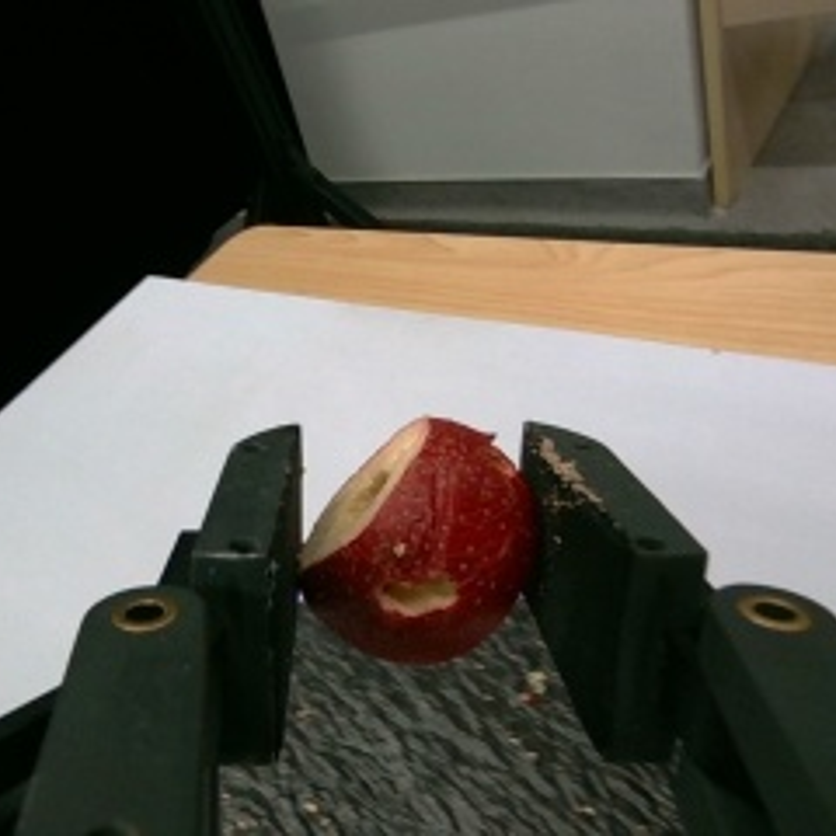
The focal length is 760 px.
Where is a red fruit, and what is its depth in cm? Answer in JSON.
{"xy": [423, 541], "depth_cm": 8.5}
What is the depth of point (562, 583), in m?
0.086
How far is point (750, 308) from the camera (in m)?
0.338
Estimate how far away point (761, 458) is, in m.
0.270
